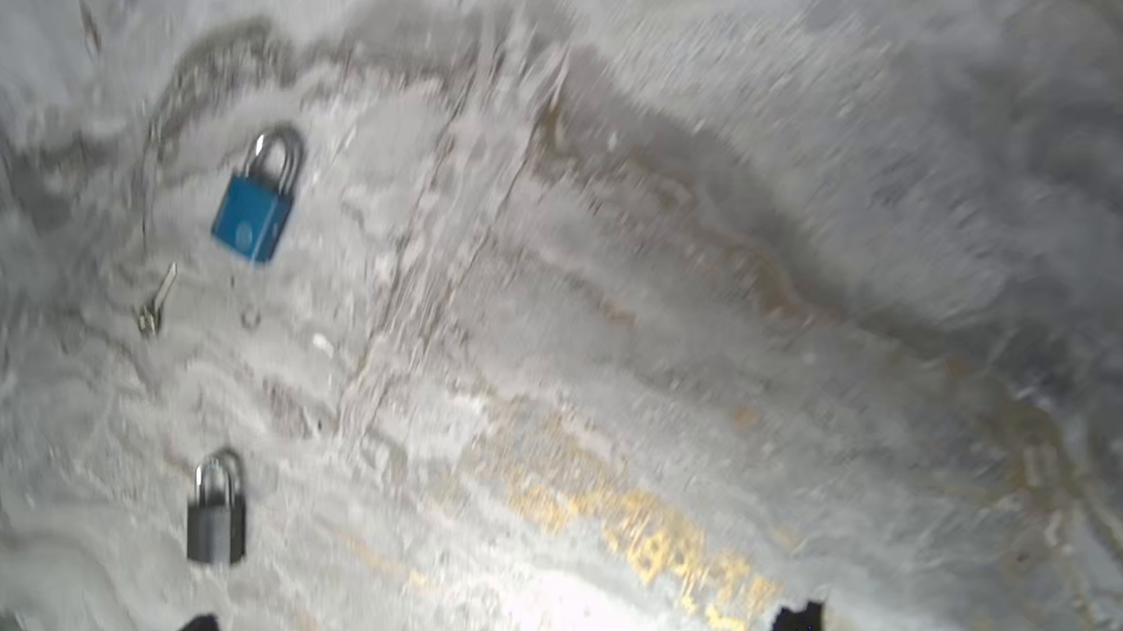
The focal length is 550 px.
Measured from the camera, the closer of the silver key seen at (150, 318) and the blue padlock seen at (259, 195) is the blue padlock.
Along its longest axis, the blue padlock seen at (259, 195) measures 68 millimeters.
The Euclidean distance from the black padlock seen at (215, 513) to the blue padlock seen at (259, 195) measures 151 millimeters.
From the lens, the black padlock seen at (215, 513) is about 277 millimeters away.
